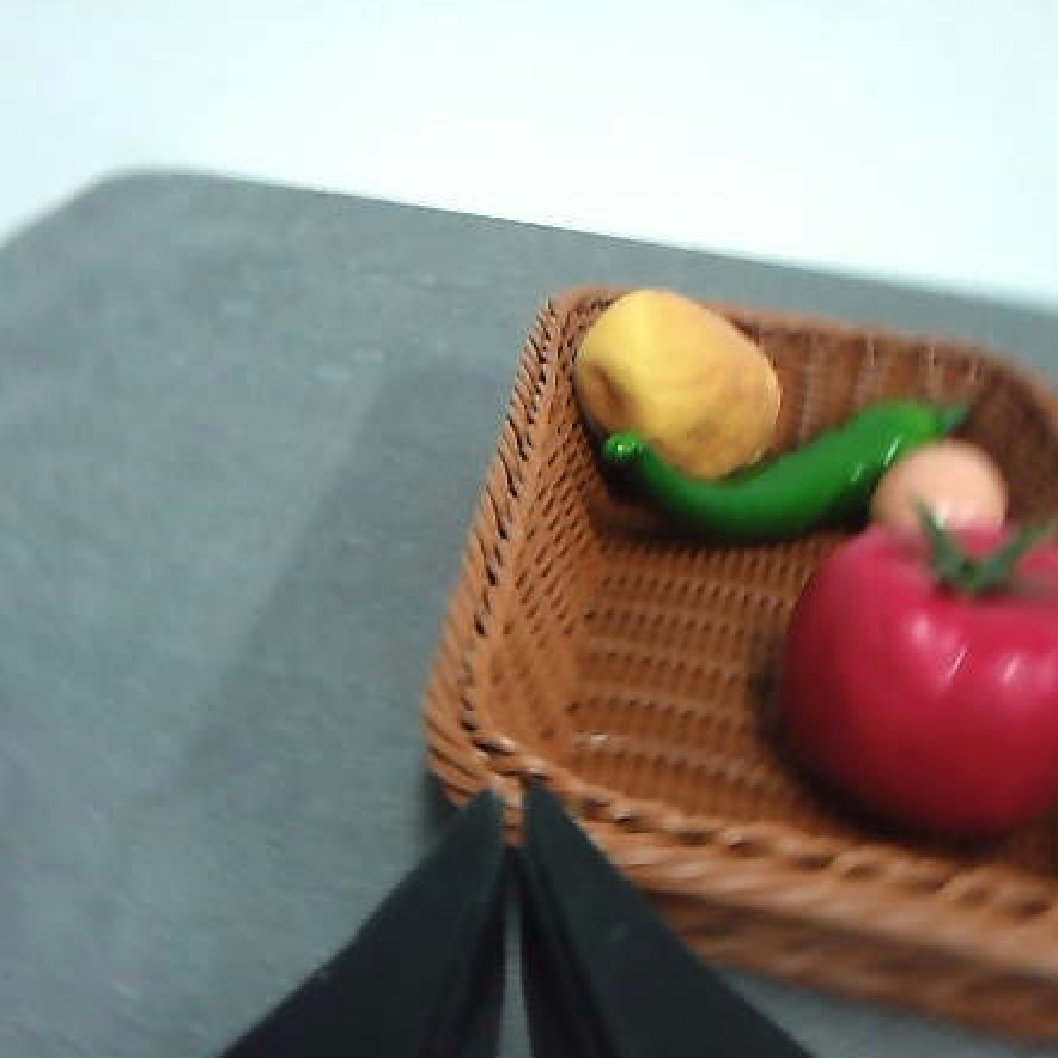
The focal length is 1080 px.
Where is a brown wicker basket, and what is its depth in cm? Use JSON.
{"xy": [558, 642], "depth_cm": 30.5}
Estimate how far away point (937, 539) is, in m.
0.270
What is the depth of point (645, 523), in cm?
38.2
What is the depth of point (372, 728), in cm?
29.7
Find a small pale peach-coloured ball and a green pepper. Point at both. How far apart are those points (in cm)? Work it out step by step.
Small pale peach-coloured ball: pixel (939, 482), depth: about 36.7 cm
Green pepper: pixel (795, 477), depth: about 38.3 cm
Gap in the image plane: about 4.4 cm
Depth gap = 38.3 - 36.7 = 1.6 cm
Total distance = sqrt(gap in the image plane^2 + depth gap^2) = sqrt(4.4^2 + 1.6^2) = 4.7 cm
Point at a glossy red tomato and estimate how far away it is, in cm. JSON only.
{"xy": [953, 676], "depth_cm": 24.3}
